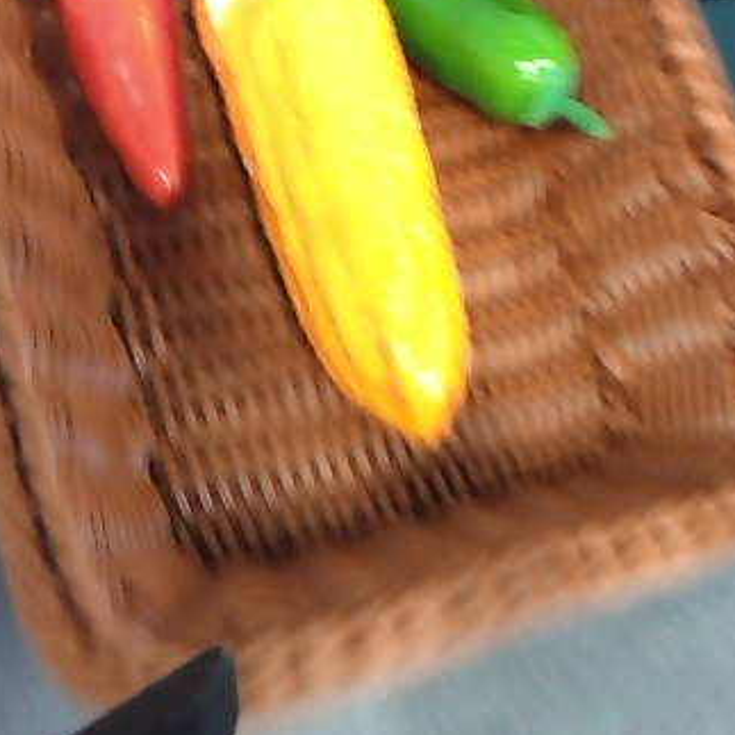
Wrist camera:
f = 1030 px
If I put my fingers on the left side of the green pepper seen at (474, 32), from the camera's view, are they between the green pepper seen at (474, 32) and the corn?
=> yes
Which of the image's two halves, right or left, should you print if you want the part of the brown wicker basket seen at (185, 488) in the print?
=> left
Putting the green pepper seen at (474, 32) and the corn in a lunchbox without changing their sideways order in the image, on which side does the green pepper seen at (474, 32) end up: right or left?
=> right
